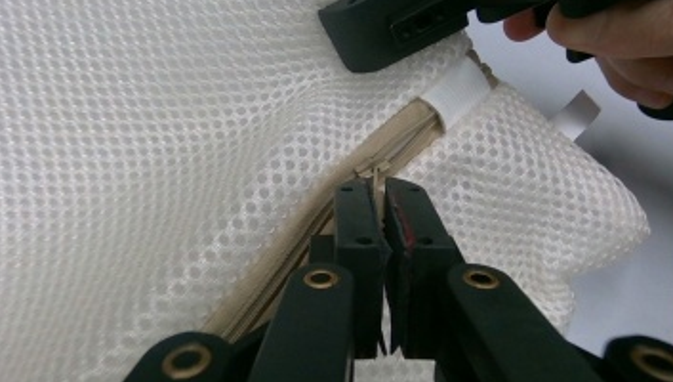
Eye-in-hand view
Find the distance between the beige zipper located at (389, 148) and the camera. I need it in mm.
137mm
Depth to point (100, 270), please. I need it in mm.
120mm
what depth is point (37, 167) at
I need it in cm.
13.1cm
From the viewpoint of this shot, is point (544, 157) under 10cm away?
no
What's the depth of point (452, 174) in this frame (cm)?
13.9cm
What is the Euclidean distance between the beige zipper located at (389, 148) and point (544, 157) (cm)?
5.8cm
